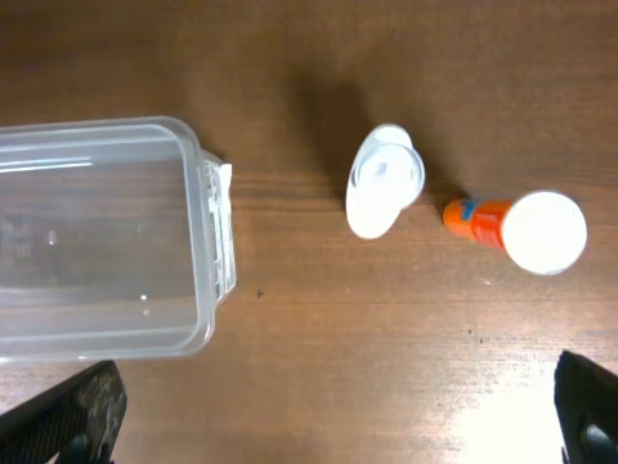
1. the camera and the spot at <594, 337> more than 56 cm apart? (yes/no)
no
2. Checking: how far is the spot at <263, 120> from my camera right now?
32.4 cm
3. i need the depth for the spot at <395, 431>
33.2 cm
